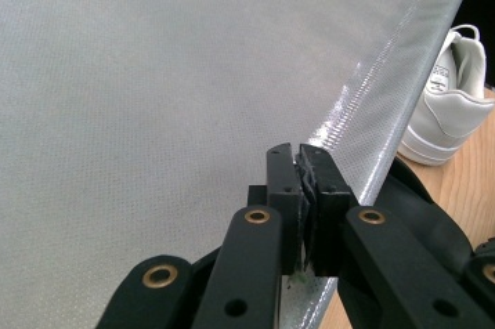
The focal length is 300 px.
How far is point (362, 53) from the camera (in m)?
0.162
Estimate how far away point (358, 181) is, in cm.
9.9
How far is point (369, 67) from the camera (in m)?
0.157
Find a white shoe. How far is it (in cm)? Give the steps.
Location: (454, 108)
Edge pixels: (428, 165), (481, 45)
Apparent size = sqrt((481 - 428)^2 + (165 - 45)^2) = 131 px
True size: about 14.6 cm
Distance = focal length * true size / apparent size = 300 * 14.6 / 131 = 33.4 cm
